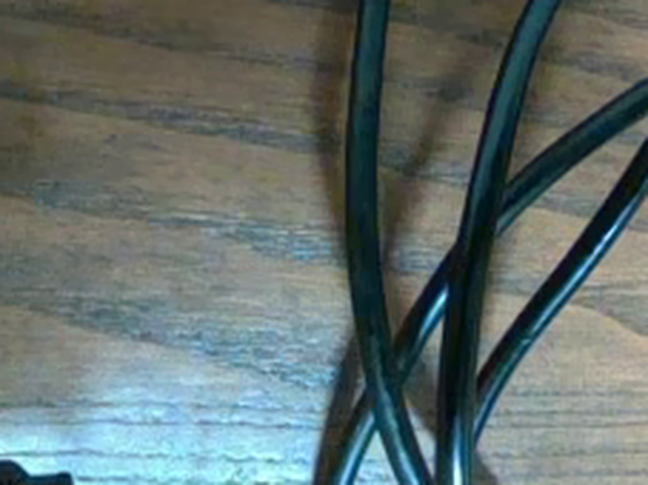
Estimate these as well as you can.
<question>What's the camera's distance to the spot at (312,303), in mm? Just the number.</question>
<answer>147</answer>
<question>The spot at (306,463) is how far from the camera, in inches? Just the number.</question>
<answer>6.0</answer>
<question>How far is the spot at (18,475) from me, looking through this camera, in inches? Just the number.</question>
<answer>3.9</answer>
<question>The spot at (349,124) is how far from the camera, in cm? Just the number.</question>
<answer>14.1</answer>
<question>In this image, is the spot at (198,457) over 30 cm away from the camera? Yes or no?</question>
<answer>No</answer>
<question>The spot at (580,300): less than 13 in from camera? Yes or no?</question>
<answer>Yes</answer>
